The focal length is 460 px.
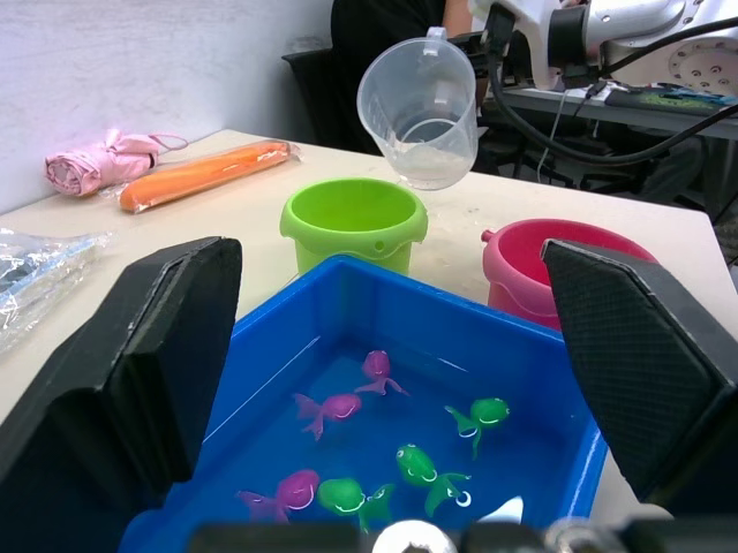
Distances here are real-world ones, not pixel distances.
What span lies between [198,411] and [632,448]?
69 mm

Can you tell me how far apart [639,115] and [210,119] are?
35.86 inches

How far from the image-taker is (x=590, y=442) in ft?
0.62

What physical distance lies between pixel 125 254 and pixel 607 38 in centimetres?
47.9

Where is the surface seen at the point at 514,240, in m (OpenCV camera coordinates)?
(0.109, -0.027, 0.334)

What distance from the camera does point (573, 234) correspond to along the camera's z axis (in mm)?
330

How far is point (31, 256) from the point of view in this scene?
395 millimetres

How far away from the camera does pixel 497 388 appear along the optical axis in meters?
0.27

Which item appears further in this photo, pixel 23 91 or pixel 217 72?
pixel 217 72

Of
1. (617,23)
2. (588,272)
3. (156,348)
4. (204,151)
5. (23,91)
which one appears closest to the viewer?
(156,348)

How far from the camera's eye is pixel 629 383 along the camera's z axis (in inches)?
2.77

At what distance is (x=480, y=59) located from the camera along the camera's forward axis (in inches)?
13.69

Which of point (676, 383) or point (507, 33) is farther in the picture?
point (507, 33)

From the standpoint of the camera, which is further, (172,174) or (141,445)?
(172,174)

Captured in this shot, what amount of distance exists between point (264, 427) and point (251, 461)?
0.02 metres

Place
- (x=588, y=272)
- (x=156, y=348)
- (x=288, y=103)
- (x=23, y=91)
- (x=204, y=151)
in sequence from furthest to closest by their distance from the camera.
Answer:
(x=288, y=103)
(x=204, y=151)
(x=23, y=91)
(x=588, y=272)
(x=156, y=348)

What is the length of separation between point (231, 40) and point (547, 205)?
0.65 m

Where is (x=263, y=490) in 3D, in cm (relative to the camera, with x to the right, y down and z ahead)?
(-5.5, 11.4, 23.9)

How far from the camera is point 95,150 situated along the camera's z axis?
0.61m

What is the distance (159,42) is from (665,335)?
2.788ft

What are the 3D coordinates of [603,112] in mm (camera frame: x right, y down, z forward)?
(536, -372, 1013)

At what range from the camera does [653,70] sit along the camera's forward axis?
32.4 cm

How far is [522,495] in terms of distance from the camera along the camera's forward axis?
233 mm
